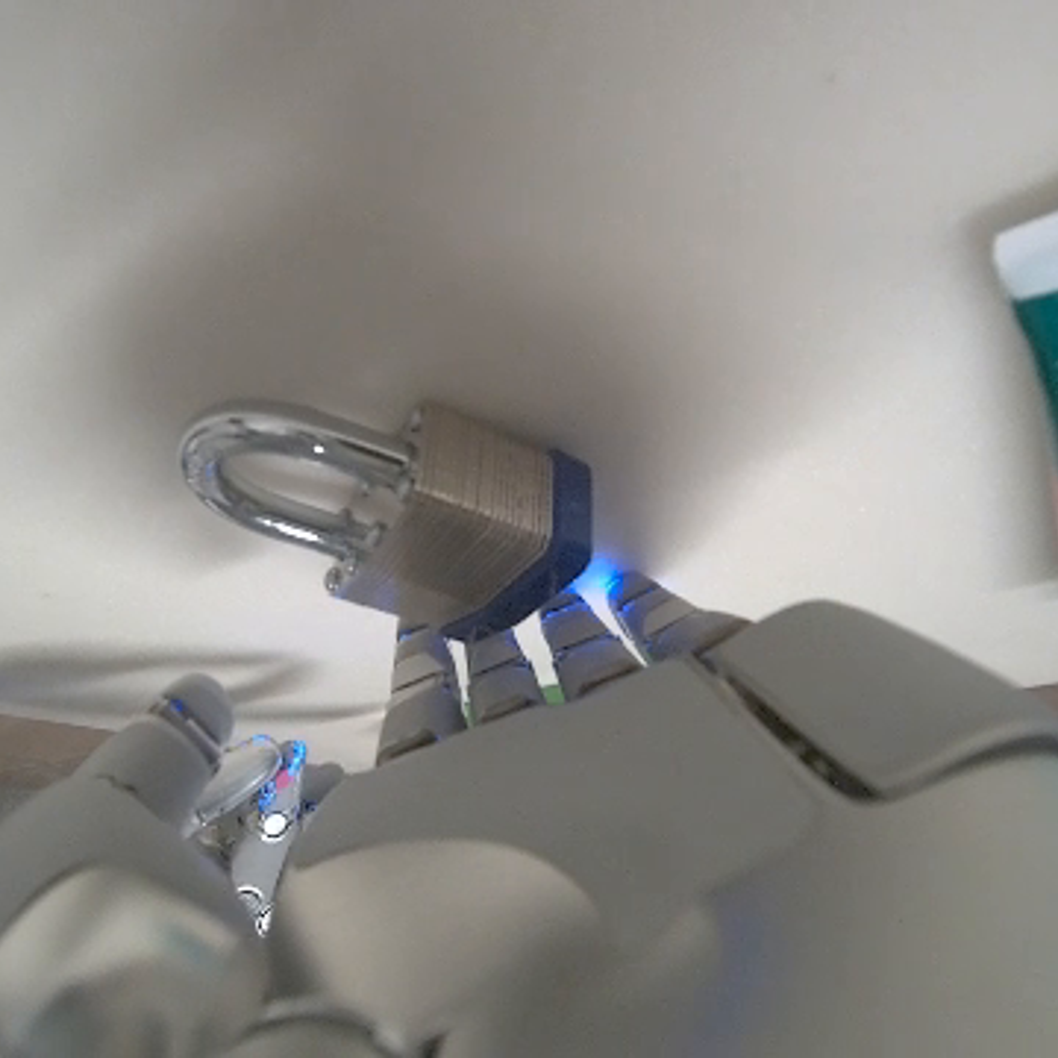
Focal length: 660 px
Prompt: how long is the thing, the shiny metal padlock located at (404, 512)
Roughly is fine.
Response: 7 centimeters

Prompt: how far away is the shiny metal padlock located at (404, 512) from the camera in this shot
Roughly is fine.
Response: 11 centimeters

